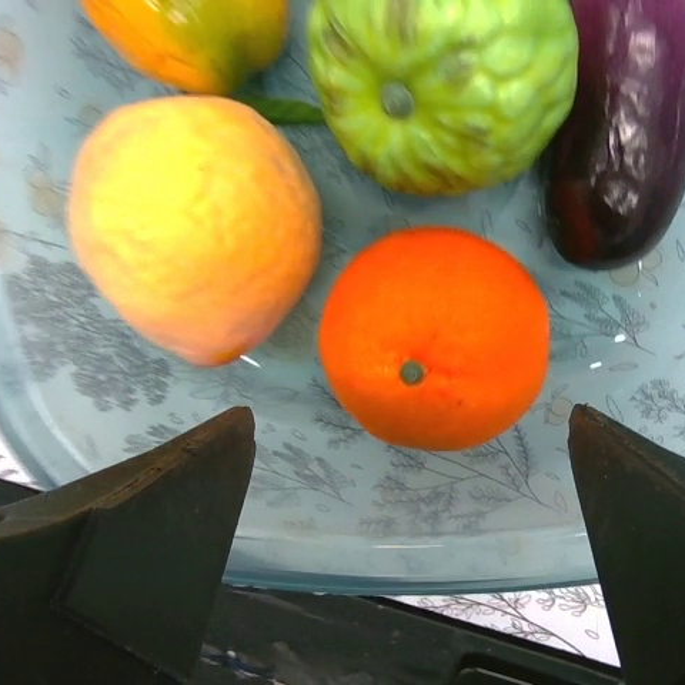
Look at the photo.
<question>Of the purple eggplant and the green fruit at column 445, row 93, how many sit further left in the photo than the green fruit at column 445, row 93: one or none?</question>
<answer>none</answer>
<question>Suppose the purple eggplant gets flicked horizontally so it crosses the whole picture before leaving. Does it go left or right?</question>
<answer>left</answer>
